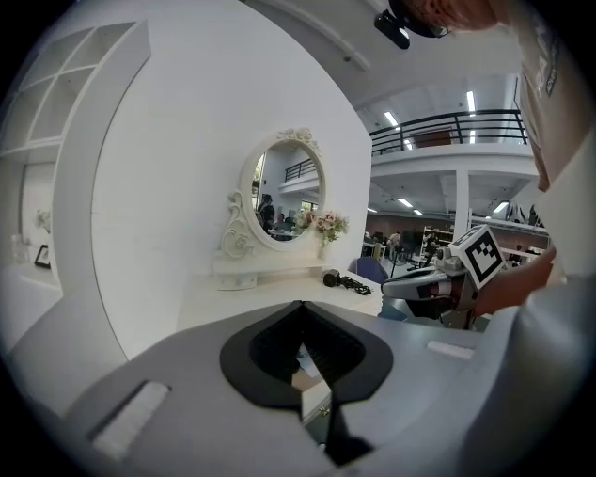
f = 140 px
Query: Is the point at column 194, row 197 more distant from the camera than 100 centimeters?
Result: No
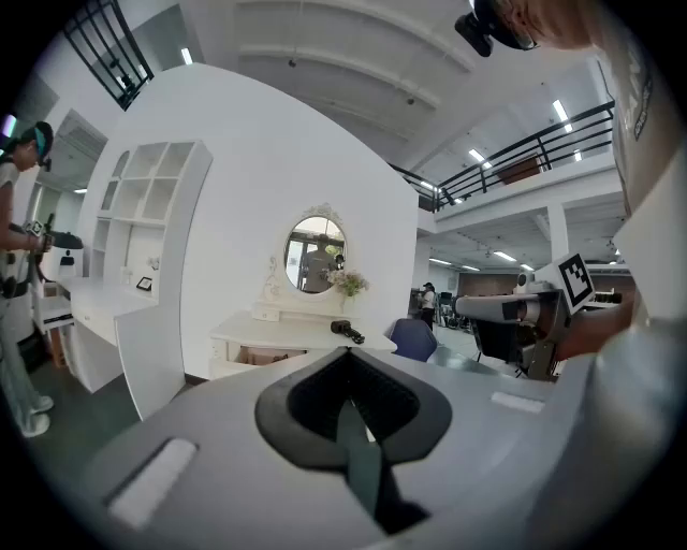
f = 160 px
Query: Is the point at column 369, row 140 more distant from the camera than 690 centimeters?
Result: No
